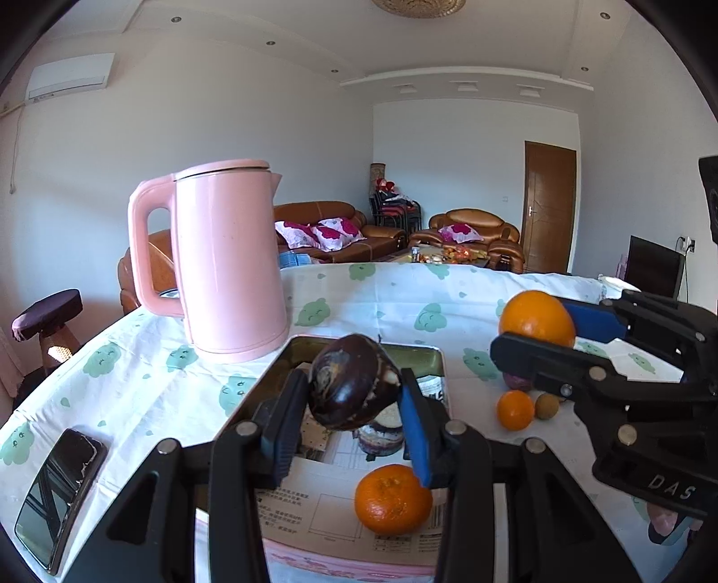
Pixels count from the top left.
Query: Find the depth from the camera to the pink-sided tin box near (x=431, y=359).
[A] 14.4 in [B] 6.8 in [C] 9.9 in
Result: [C]
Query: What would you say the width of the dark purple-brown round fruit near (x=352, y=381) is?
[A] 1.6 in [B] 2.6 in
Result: [A]
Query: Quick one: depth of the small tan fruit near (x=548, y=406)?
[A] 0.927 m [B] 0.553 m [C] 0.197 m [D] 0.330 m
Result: [C]
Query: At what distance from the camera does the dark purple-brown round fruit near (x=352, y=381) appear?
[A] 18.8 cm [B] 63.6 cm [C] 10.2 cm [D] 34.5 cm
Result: [C]
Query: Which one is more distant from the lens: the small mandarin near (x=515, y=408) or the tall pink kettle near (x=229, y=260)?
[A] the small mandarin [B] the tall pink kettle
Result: [B]
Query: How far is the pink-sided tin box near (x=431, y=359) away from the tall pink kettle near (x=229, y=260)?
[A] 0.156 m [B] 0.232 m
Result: [B]
